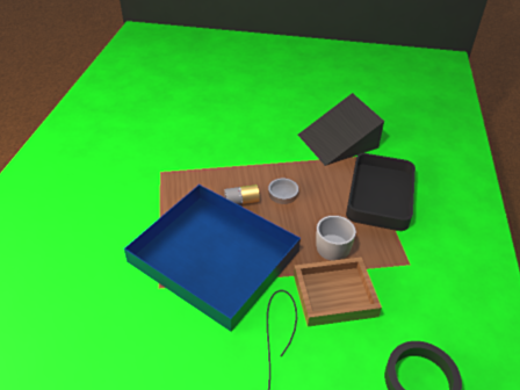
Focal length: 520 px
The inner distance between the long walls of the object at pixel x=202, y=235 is 0.188 m.
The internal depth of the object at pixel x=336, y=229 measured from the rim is 0.043 m.
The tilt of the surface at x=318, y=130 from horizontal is 28°.
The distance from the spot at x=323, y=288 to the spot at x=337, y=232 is 0.121 m.
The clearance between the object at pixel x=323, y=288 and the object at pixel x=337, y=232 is 0.015 m.
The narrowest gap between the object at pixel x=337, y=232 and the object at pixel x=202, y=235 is 0.028 m.
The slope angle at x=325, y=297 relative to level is 0°.
